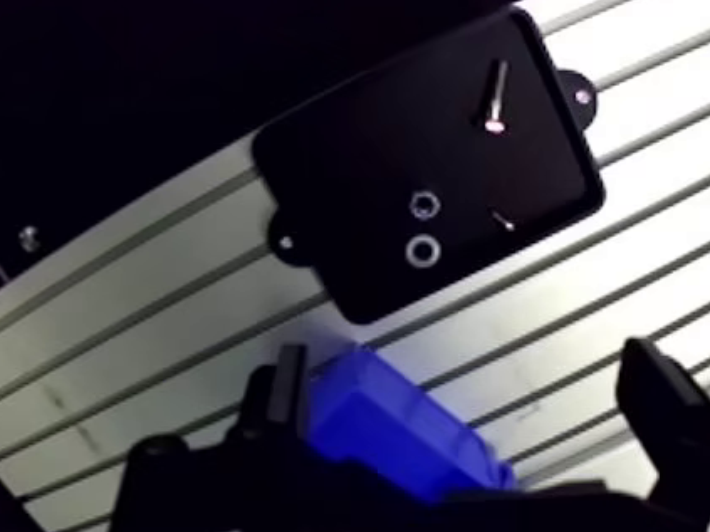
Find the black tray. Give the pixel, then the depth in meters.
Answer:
(368, 166), 0.418 meters

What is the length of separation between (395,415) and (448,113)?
19.8 centimetres

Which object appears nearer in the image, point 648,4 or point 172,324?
point 648,4

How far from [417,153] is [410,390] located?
0.17 metres

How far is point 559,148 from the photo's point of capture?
0.41 metres

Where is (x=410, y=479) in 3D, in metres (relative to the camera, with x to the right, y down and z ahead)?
(0.038, 0.144, 0.419)

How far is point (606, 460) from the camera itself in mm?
499

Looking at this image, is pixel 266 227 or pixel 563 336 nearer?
pixel 266 227

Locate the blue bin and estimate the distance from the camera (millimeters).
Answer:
(393, 423), 407 millimeters

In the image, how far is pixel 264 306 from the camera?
1.501 ft

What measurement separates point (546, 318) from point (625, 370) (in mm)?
305

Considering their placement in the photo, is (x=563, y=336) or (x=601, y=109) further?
(x=563, y=336)

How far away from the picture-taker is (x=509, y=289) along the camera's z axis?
454mm

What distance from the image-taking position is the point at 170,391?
483mm

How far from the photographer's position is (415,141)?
1.354 feet

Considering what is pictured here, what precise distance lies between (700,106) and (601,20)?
9.8 centimetres

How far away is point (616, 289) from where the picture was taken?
45.4cm

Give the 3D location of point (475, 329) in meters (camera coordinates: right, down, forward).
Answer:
(0.088, 0.046, 0.465)

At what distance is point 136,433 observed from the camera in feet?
1.63
